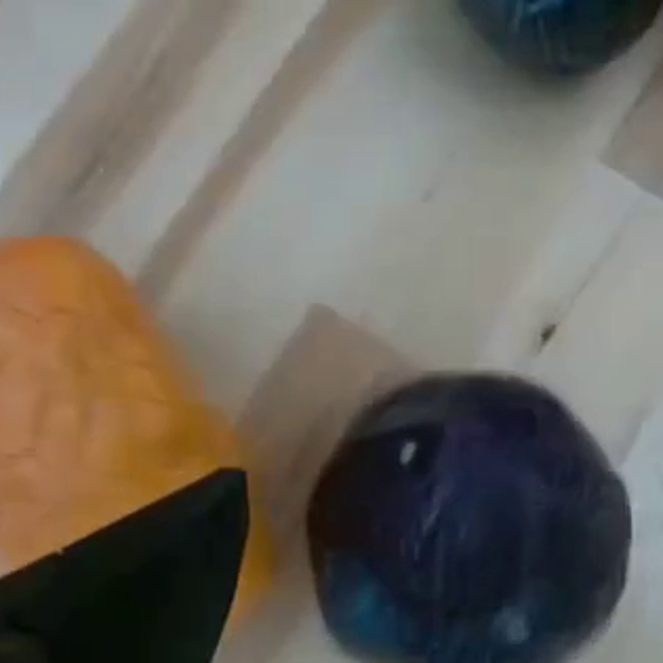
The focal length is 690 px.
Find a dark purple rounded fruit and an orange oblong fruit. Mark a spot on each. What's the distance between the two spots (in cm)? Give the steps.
Dark purple rounded fruit: at (468, 529), depth ≈ 11.6 cm
Orange oblong fruit: at (72, 430), depth ≈ 12.0 cm
Offset across the image ≈ 7.1 cm
Depth offset = 12.0 − 11.6 = 0.4 cm
Straight-line distance = √(offset across the image² + depth offset²) = √(7.1² + 0.4²) = 7.1 cm
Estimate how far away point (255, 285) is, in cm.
17.4
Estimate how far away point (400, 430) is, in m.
0.129
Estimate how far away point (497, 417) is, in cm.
12.8
